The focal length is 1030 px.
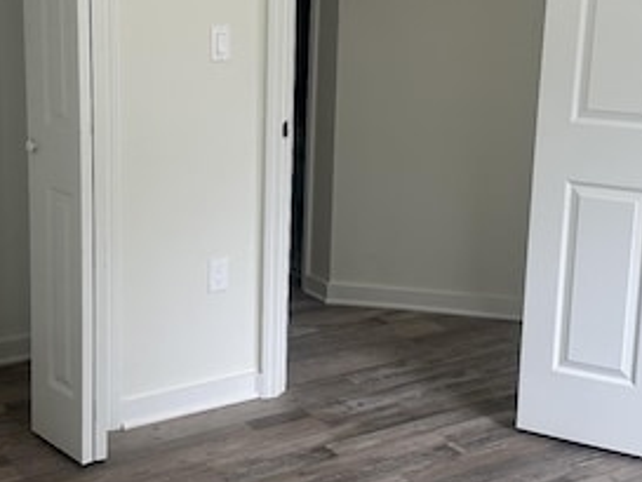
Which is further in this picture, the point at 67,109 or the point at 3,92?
the point at 3,92

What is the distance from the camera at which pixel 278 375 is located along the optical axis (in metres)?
3.67

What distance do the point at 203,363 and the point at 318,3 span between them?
182 centimetres

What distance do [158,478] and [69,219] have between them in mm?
800

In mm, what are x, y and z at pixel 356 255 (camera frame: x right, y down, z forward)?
(159, 61, 4666)

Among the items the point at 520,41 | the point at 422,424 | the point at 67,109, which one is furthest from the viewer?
the point at 520,41

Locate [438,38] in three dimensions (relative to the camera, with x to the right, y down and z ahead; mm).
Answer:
(503, -867, 4375)

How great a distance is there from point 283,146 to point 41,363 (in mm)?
1045

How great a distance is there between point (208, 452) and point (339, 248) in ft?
5.32

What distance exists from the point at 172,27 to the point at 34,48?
423mm

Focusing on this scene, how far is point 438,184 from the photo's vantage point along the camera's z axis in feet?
14.8

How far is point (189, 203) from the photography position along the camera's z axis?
3356 mm

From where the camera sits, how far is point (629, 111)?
3.04m

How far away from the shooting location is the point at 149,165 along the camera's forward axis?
324 centimetres

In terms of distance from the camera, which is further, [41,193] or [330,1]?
[330,1]

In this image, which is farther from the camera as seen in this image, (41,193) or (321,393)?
(321,393)

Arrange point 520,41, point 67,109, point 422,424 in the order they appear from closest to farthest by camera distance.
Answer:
1. point 67,109
2. point 422,424
3. point 520,41

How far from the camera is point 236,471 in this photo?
123 inches

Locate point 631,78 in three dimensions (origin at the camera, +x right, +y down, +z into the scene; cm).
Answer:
(91, -48, 302)

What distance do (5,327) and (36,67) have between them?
1.25 meters

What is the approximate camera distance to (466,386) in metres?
3.81

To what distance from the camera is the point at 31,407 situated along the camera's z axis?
11.2 ft

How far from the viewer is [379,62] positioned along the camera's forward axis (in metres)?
4.46
